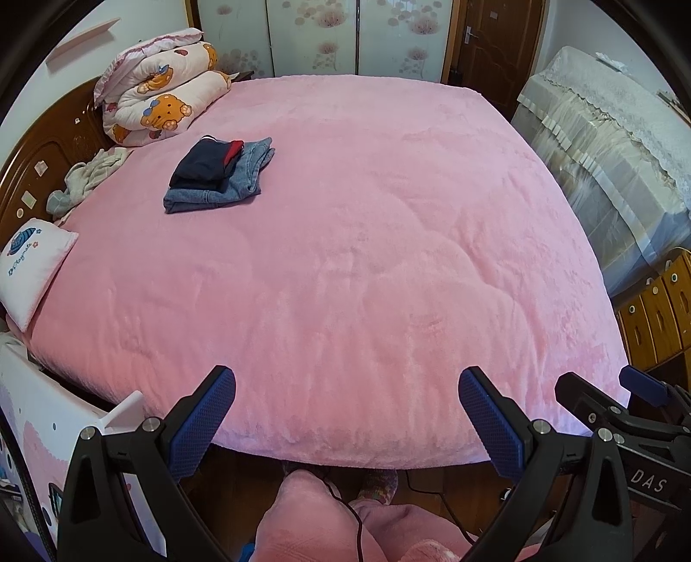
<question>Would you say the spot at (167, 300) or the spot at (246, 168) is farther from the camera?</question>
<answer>the spot at (246, 168)</answer>
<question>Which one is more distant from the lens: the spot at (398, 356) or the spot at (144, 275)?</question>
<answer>the spot at (144, 275)</answer>
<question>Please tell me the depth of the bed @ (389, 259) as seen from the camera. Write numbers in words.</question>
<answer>forty-eight centimetres</answer>
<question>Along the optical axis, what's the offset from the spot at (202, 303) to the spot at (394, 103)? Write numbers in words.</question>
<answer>forty-six centimetres</answer>
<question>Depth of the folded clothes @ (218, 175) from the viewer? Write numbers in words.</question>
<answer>fifty-three centimetres</answer>
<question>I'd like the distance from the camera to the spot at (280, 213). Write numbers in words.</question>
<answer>fifty-four centimetres</answer>
